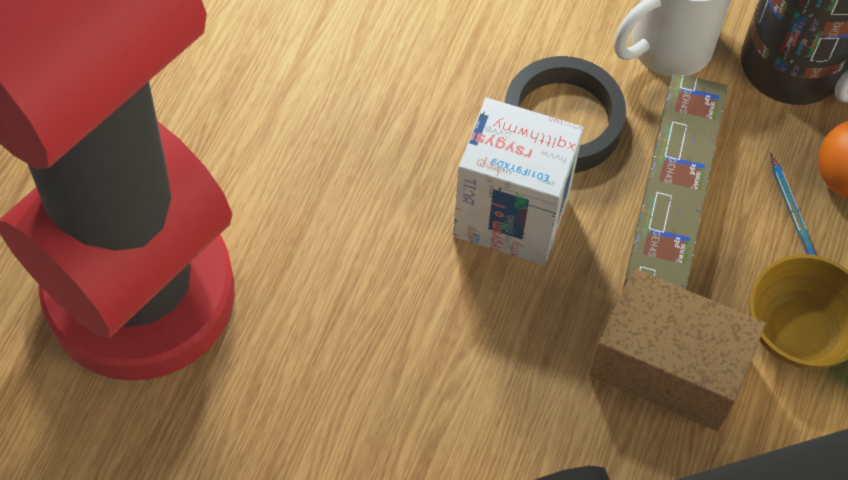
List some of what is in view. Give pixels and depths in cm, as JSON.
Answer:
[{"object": "mug", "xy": [672, 34], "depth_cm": 120.0}, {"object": "pen", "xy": [792, 207], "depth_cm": 118.6}]

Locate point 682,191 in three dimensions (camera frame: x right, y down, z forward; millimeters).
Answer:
(200, -38, 1158)

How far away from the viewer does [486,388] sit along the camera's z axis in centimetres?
111.8

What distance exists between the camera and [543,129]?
3.592 ft

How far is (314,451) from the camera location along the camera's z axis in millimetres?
1093

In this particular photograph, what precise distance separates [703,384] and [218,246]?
374mm

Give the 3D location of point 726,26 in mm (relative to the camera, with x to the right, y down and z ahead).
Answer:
(258, -182, 1275)

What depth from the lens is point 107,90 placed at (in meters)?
0.80

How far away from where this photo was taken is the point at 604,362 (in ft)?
3.58

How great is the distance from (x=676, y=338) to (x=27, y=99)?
1.688 feet

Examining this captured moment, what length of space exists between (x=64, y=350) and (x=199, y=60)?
0.28 m

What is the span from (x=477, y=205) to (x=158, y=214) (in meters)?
0.25

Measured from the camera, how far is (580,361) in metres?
1.13

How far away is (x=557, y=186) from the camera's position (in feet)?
3.52

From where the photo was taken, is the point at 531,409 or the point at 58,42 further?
the point at 531,409

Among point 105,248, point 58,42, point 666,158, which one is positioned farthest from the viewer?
point 666,158

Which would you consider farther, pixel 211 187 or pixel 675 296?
pixel 675 296

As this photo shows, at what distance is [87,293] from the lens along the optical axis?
0.98 meters
